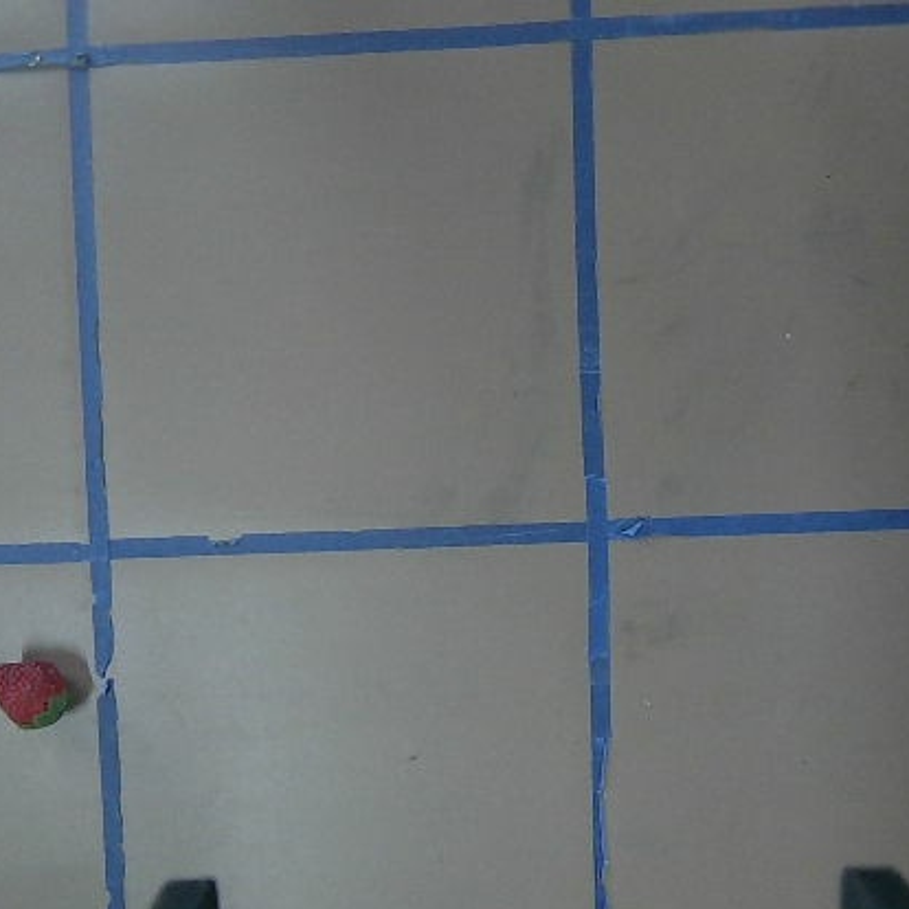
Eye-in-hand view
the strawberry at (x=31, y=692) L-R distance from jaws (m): left 0.210
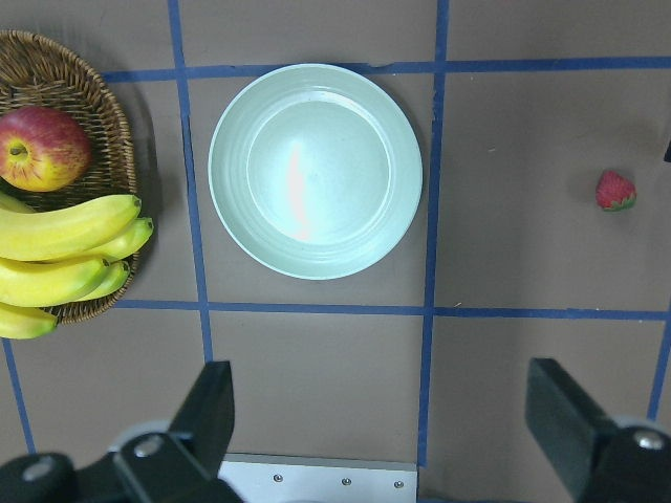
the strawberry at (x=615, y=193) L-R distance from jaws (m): right 0.221
